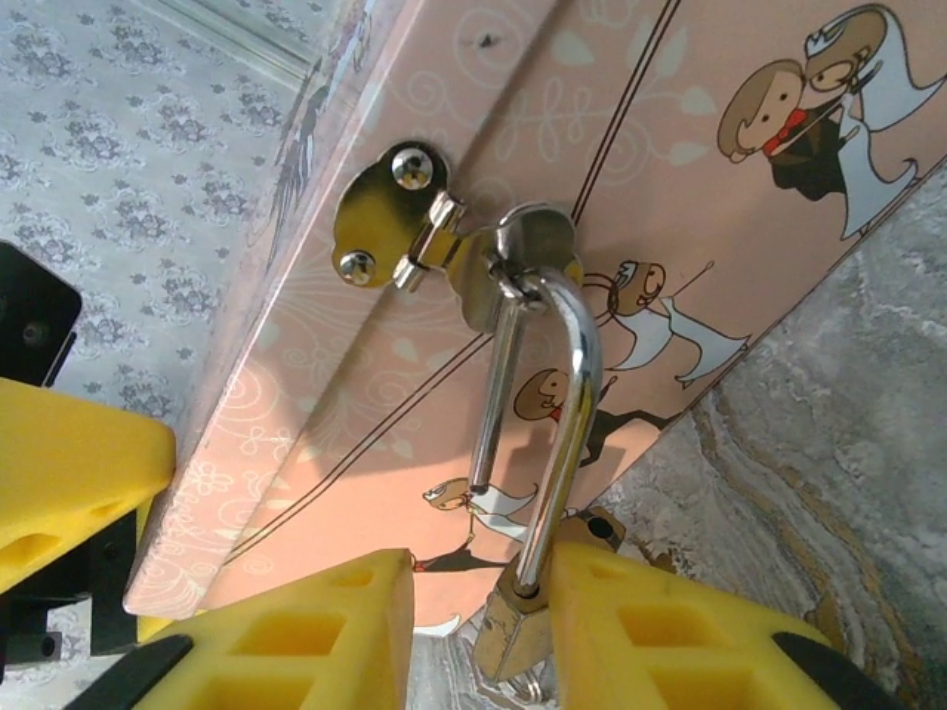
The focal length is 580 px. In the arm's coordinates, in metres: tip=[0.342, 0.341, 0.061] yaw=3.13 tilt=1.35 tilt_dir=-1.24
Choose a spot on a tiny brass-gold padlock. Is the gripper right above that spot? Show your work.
Tiny brass-gold padlock: at (511, 641)
Going straight down, the gripper lands at: (513, 581)
Offset right in the image ≈ -0.008 m
Offset up in the image ≈ -0.006 m
Image right, in the arm's axes = (cos(yaw), sin(yaw)) = (cos(3.13), sin(3.13)) = (-1.000, 0.012)
Image up, in the arm's axes = (-sin(yaw), cos(yaw)) = (-0.012, -1.000)
Move = offset right · image right + offset up · image up = -0.008 · (-1.000, 0.012) + (-0.006) · (-0.012, -1.000) = (0.008, 0.006) m
Goal = tip + move = (0.342, 0.341) + (0.008, 0.006) = (0.350, 0.347) m
Length of the move = √(0.008² + 0.006²) = 0.010 m
Lined up (within 0.02 m)? 0.010 < 0.02, so yes
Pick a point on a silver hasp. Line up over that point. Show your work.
Silver hasp: at (392, 215)
Going straight down, the gripper lands at: (513, 581)
Offset right in the image ≈ 0.035 m, ignoring height (the point only appears left of the landing spot because of the viewpoint)
Offset up in the image ≈ 0.030 m
Image right, in the arm's axes = (cos(yaw), sin(yaw)) = (cos(3.13), sin(3.13)) = (-1.000, 0.012)
Image up, in the arm's axes = (-sin(yaw), cos(yaw)) = (-0.012, -1.000)
Move = offset right · image right + offset up · image up = 0.035 · (-1.000, 0.012) + 0.030 · (-0.012, -1.000) = (-0.035, -0.030) m
Goal = tip + move = (0.342, 0.341) + (-0.035, -0.030) = (0.307, 0.311) m
Length of the move = √((-0.035)² + (-0.030)²) = 0.046 m
Already lined up (within 0.02 m)? 0.046 ≥ 0.02, so no
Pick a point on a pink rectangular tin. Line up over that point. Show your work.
Pink rectangular tin: at (489, 89)
Going straight down, the gripper lands at: (513, 581)
Offset right in the image ≈ 0.054 m, ignoring height (the point only appears left of the landing spot because of the viewpoint)
Offset up in the image ≈ 0.036 m
Image right, in the arm's axes = (cos(yaw), sin(yaw)) = (cos(3.13), sin(3.13)) = (-1.000, 0.012)
Image up, in the arm's axes = (-sin(yaw), cos(yaw)) = (-0.012, -1.000)
Move = offset right · image right + offset up · image up = 0.054 · (-1.000, 0.012) + 0.036 · (-0.012, -1.000) = (-0.054, -0.035) m
Goal = tip + move = (0.342, 0.341) + (-0.054, -0.035) = (0.288, 0.306) m
Length of the move = √((-0.054)² + (-0.035)²) = 0.064 m
Already lined up (within 0.02 m)? 0.064 ≥ 0.02, so no
